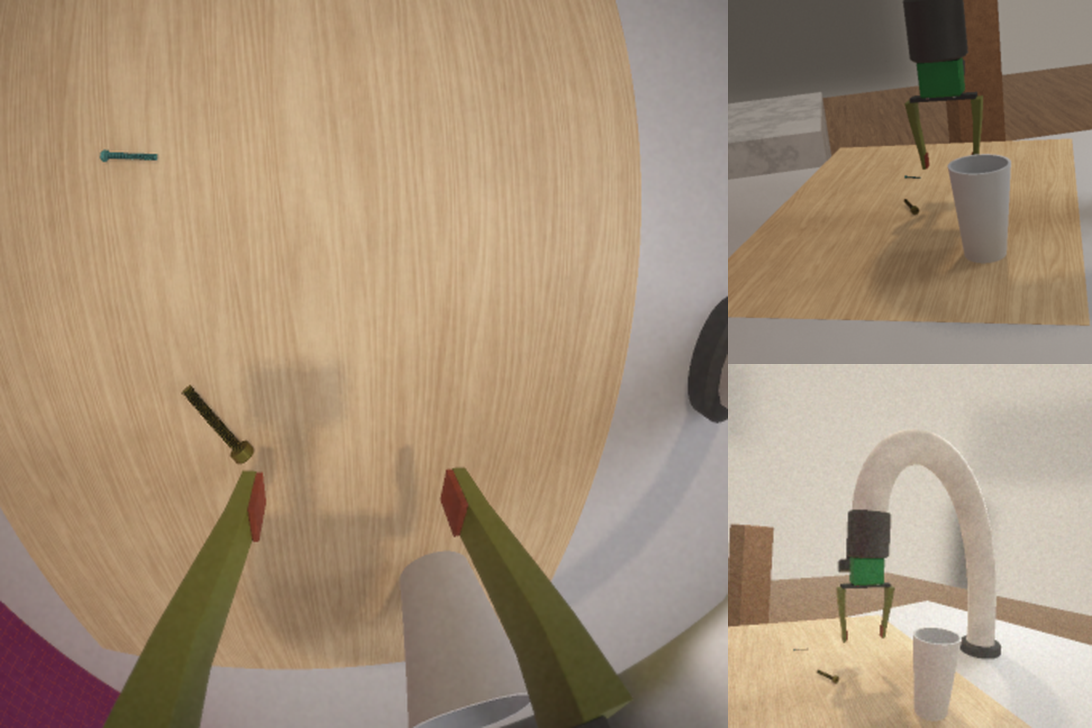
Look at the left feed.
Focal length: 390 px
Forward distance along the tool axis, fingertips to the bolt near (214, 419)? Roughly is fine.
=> 0.05 m
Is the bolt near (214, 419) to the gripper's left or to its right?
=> left
